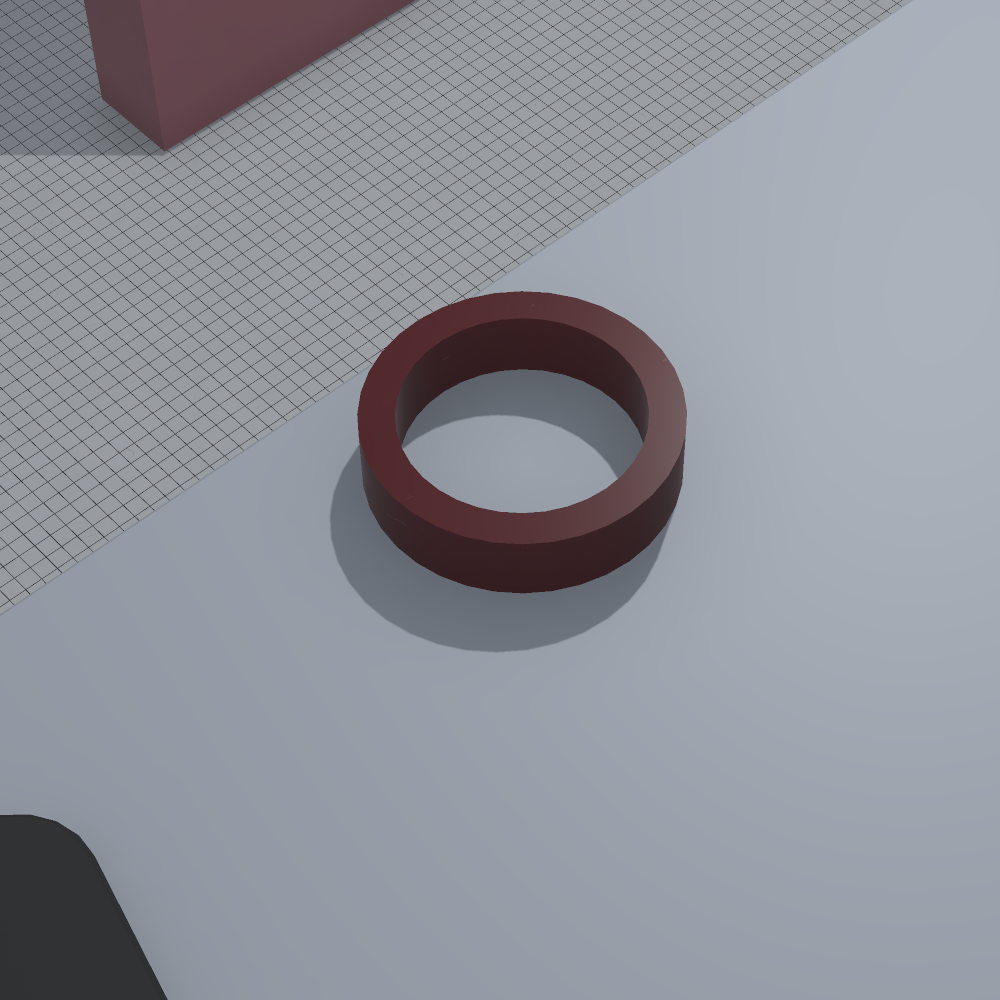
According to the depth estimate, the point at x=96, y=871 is 68 cm from the camera.
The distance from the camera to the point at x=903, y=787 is 71 cm.
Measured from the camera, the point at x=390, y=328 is 165 cm away.
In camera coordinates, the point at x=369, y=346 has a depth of 164 cm.
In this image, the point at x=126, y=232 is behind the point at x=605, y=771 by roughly 99 cm.
